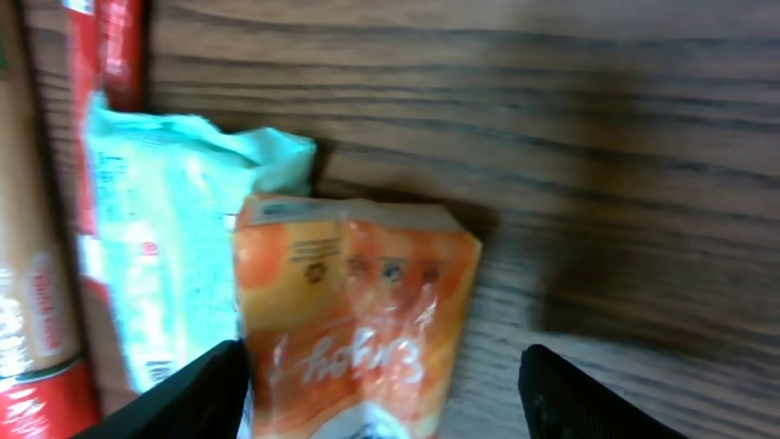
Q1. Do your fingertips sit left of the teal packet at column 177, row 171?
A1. No

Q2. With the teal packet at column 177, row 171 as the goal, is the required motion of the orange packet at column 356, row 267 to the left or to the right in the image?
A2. Left

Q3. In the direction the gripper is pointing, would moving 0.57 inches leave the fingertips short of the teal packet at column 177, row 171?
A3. Yes

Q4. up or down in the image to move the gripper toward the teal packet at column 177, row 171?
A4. Up

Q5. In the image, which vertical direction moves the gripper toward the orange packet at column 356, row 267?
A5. Up

